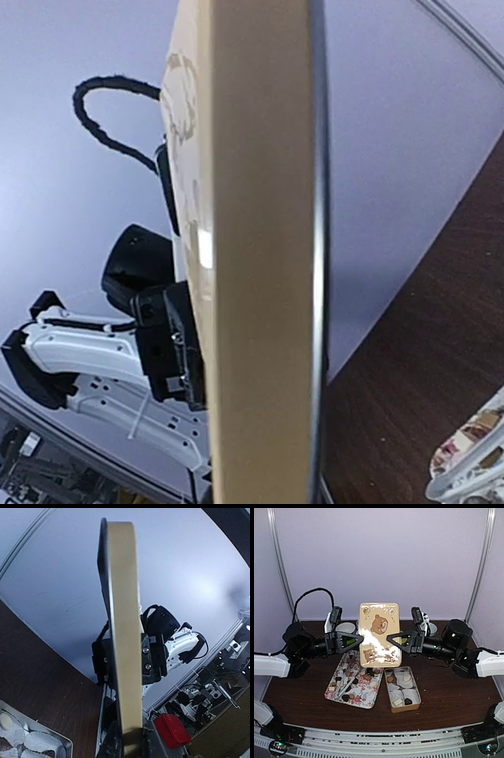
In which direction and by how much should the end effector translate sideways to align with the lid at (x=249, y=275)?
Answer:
Left 0.1 in.
